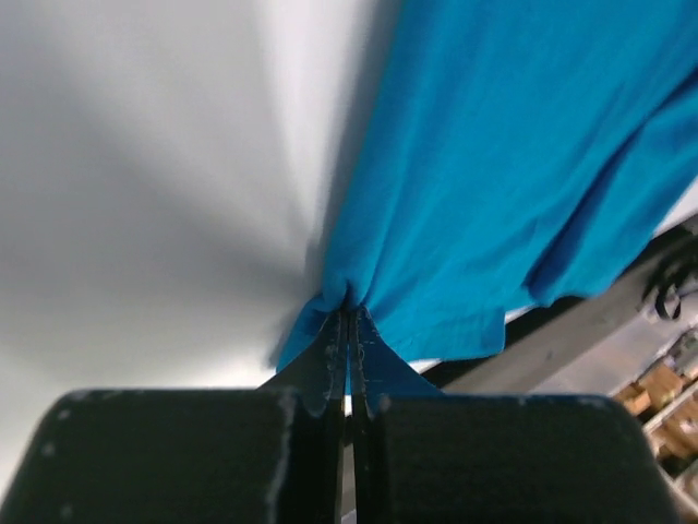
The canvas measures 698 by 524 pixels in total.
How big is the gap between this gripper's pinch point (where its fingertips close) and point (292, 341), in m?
0.02

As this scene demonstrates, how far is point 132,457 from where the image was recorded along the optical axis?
31 mm

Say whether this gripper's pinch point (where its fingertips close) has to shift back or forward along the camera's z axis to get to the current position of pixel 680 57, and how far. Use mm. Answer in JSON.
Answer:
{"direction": "forward", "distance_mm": 25}

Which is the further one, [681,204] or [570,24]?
[681,204]

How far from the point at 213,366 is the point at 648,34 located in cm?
19.3

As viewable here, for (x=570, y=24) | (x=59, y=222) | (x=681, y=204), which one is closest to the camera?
(x=59, y=222)

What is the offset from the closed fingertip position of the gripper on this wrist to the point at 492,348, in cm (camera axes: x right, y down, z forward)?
(8.0, 2.9, 8.7)

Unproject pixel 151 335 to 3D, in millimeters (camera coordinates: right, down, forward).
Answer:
(-55, 19, 116)

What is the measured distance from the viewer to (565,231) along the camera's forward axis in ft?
0.74

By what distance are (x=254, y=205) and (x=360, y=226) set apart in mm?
37

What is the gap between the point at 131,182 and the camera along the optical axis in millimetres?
87

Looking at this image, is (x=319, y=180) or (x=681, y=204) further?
(x=681, y=204)

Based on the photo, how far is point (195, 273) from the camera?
0.360 feet

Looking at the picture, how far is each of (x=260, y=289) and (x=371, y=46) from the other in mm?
72

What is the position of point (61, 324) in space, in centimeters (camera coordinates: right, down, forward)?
(-6.8, 1.4, 9.8)

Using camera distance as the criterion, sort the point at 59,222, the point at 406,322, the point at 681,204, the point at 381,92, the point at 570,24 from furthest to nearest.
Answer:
the point at 681,204 → the point at 406,322 → the point at 570,24 → the point at 381,92 → the point at 59,222

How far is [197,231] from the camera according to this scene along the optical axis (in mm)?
102

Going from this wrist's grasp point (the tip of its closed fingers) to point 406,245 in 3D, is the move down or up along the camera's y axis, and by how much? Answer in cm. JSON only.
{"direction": "up", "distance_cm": 2.5}

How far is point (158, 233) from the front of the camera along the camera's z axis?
0.318 ft

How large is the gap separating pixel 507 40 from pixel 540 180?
0.250 ft

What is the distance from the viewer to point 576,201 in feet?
0.69

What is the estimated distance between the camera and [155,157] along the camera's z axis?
0.283ft

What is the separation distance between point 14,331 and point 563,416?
10.9 cm

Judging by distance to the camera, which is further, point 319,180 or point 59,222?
point 319,180

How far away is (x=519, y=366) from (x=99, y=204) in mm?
310

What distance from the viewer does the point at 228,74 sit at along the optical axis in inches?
3.31

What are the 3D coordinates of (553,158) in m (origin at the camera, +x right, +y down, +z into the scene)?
(0.083, -0.044, 0.175)
